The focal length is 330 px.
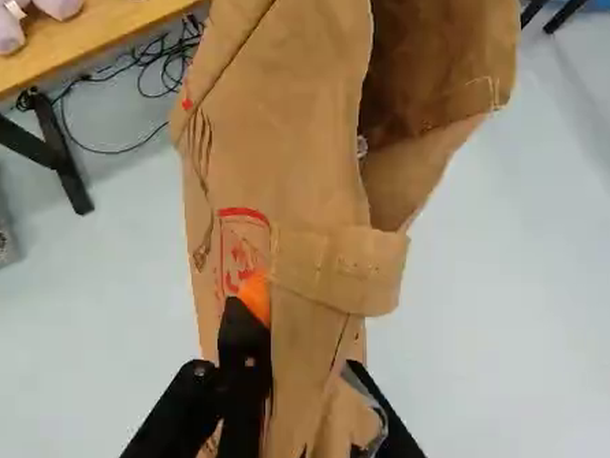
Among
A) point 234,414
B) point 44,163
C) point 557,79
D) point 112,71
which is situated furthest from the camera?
point 557,79

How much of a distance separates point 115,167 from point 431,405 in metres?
1.562

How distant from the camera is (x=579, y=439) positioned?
1.290 metres

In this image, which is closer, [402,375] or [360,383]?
[360,383]

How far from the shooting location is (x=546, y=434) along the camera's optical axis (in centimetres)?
128.2

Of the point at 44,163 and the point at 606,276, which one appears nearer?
the point at 44,163

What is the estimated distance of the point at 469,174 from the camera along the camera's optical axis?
4.738ft

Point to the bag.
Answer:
(286, 96)

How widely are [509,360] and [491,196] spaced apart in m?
0.646

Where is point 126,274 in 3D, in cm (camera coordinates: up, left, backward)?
(-18.4, 71.6, -123.4)

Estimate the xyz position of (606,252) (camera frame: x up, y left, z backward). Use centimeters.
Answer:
(-9.7, -121.5, -143.7)

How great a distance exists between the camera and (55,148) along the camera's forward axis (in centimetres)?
122.1

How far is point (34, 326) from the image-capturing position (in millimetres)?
1165

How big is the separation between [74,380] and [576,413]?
1911 millimetres

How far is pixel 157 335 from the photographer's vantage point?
3.970 ft

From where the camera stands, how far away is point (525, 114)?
1.512 meters

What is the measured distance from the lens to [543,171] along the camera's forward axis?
1.473 m

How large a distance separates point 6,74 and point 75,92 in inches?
31.98
